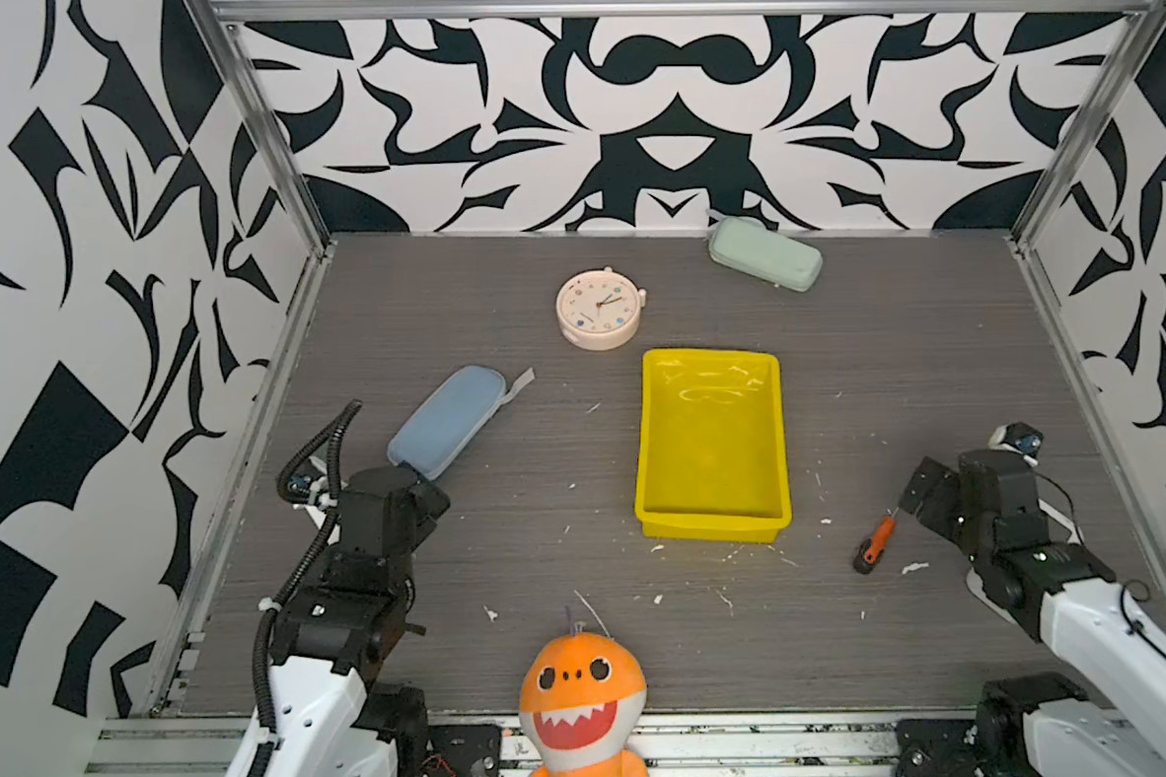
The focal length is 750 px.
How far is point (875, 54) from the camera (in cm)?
104.0
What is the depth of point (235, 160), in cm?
105.1
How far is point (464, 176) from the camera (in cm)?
119.7
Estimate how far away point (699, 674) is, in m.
0.815
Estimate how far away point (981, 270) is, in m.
1.218
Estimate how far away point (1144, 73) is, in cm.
101.2
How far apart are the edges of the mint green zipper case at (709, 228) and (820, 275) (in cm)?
19.6
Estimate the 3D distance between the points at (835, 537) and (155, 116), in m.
0.958
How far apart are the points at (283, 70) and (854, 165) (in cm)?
84.8
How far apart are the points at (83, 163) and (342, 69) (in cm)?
37.4
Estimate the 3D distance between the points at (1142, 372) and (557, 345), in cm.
80.3
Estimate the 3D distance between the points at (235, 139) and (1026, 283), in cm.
122.3
